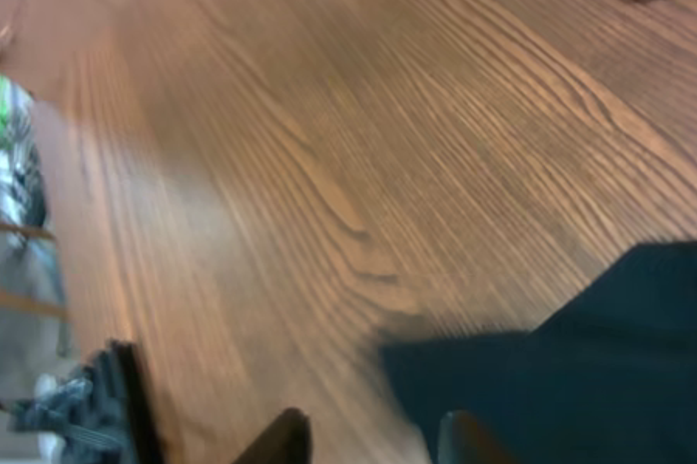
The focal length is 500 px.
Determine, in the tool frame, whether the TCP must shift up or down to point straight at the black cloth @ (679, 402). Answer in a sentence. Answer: In the tool frame, pointing straight at the black cloth @ (679, 402) requires the gripper to move down.
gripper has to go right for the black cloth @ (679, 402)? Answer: Yes.
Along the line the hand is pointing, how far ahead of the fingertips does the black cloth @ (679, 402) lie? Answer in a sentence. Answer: The gripper's remaining advance to be level with the black cloth @ (679, 402) is 10.5 centimetres.
